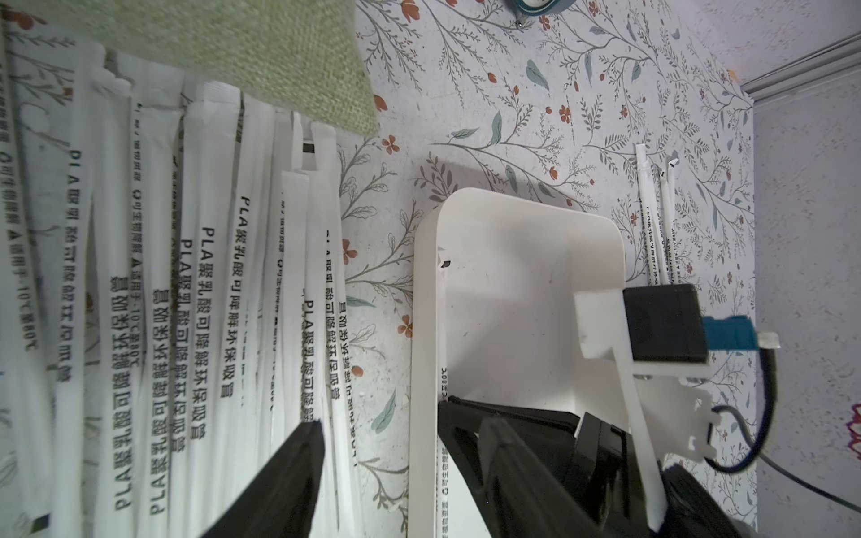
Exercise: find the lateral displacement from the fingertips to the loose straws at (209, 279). 0.095 m to the left
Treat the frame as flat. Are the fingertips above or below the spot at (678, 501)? above
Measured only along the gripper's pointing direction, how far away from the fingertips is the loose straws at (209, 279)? 0.064 m
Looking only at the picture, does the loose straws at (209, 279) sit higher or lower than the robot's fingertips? higher
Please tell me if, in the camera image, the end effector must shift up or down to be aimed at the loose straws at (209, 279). up
